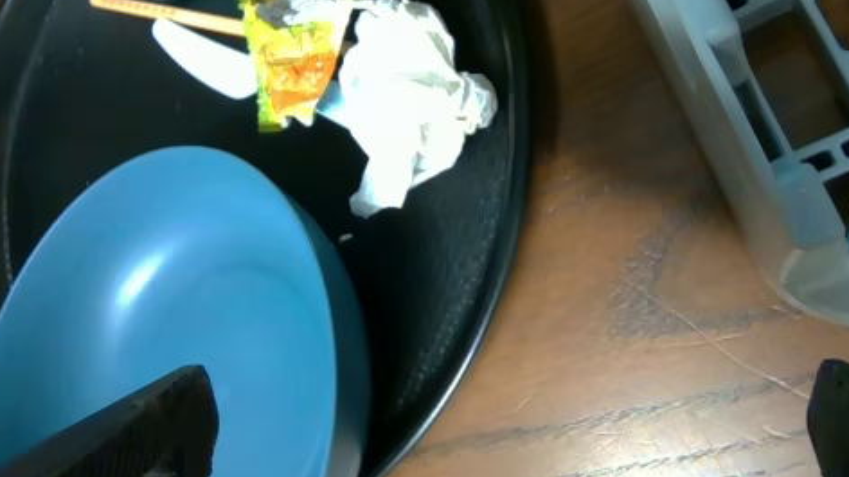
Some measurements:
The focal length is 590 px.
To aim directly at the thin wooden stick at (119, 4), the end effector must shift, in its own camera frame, up.
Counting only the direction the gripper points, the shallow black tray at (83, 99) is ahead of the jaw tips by 24.8 centimeters.
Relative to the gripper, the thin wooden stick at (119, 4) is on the left.
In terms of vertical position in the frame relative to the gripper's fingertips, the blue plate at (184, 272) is further up.
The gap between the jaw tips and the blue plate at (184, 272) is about 24.1 centimeters.
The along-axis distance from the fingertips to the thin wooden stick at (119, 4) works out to 26.2 centimeters.
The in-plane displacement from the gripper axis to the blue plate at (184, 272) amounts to 15.8 centimeters left and 7.6 centimeters down.
